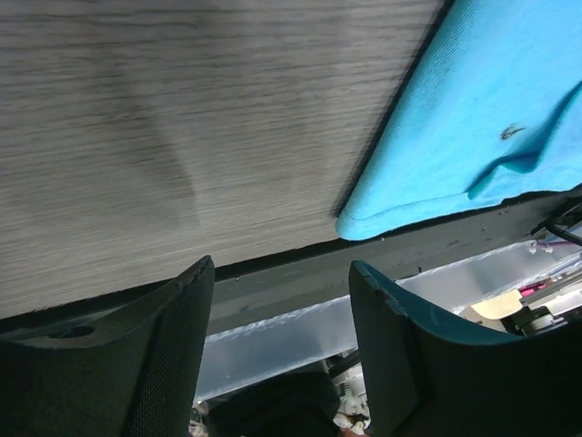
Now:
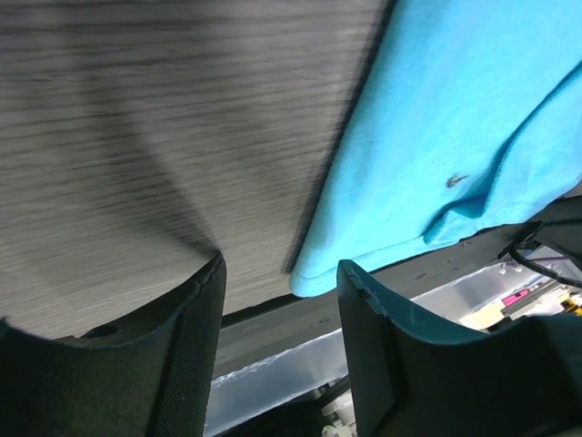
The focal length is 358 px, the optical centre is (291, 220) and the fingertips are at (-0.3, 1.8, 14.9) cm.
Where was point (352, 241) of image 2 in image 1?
[402, 186]
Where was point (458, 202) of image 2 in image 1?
[509, 158]
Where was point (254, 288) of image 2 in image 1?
[301, 228]
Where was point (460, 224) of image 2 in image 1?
[506, 183]
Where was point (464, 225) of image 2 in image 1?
[510, 184]
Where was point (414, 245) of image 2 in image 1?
[458, 200]
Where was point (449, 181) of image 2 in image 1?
[504, 132]
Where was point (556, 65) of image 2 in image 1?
out of view
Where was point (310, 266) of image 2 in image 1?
[362, 206]
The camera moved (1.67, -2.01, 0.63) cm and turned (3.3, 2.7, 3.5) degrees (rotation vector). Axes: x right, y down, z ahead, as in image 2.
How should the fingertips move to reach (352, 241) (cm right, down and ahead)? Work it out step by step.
Same point in image 1: (402, 186)
Lens distortion: small
Without the rotation = (402, 186) rotated by (-3.3, -2.7, -3.5) degrees = (382, 201)
Parallax in y = 201 − 241 = -40 px
Pixels from centre = 201 − 220 = -19 px
Depth = (focal length × move down − pixels from centre × move ahead) ÷ parallax = (358 × (-2.01) − (-19) × 0.63) ÷ (-40) = (-719.58 − (-11.97)) ÷ (-40) = -707.61 ÷ (-40) = 17.7 cm
Right of the camera = (x − centre x) × depth ÷ focal length = (352 − 291) × 17.7 ÷ 358 = 3.0 cm
Down from the camera = (y − centre y) × depth ÷ focal length = (241 − 220) × 17.7 ÷ 358 = 1.0 cm
From the fingertips = (right, down, depth) − fingertips = (3.0, 1.0, 17.7) − (-0.3, 1.8, 14.9) = (3.3, -0.8, 2.8) cm
Between the fingers? no
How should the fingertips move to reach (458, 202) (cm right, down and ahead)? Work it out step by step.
Same point in image 1: (509, 158)
Lens distortion: small
Without the rotation = (509, 158) rotated by (-3.3, -2.7, -3.5) degrees = (481, 168)
Parallax in y = 168 − 202 = -34 px
Pixels from centre = 168 − 220 = -52 px
Depth = (focal length × move down − pixels from centre × move ahead) ÷ parallax = (358 × (-2.01) − (-52) × 0.63) ÷ (-34) = (-719.58 − (-32.76)) ÷ (-34) = -686.82 ÷ (-34) = 20.2 cm
Right of the camera = (x − centre x) × depth ÷ focal length = (458 − 291) × 20.2 ÷ 358 = 9.4 cm
Down from the camera = (y − centre y) × depth ÷ focal length = (202 − 220) × 20.2 ÷ 358 = -1.0 cm
From the fingertips = (right, down, depth) − fingertips = (9.4, -1.0, 20.2) − (-0.3, 1.8, 14.9) = (9.7, -2.8, 5.3) cm
Between the fingers? no
